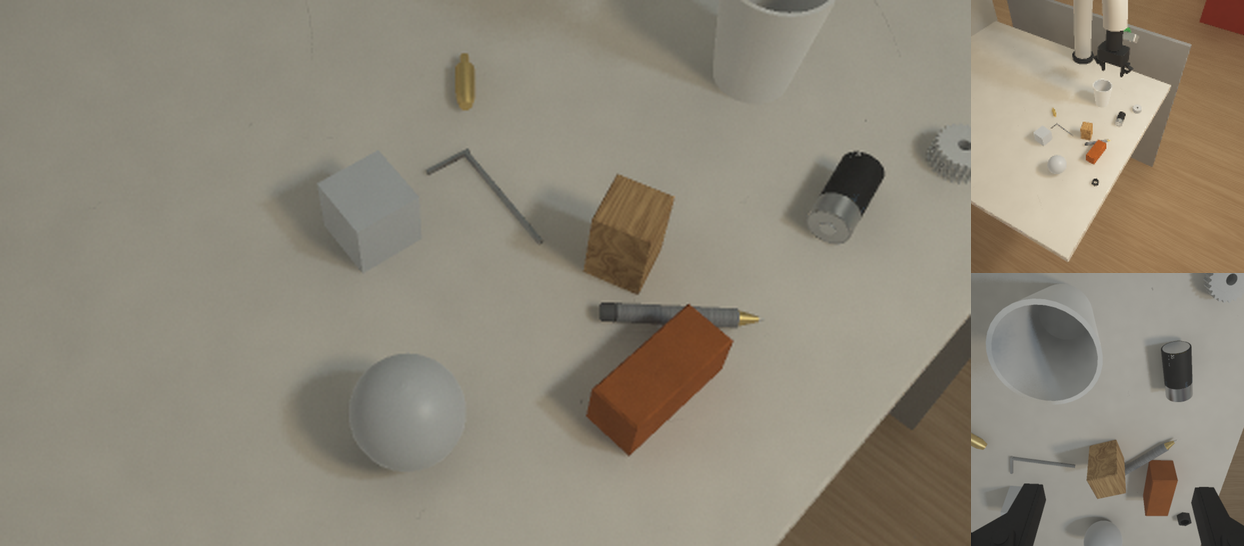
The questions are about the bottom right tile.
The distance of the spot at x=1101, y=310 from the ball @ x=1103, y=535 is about 29.7 cm.
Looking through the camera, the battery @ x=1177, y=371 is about 23.1 cm away.
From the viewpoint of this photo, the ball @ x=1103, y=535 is 37.7 cm away.
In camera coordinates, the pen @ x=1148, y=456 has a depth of 31.9 cm.
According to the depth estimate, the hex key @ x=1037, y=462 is 33.3 cm from the camera.
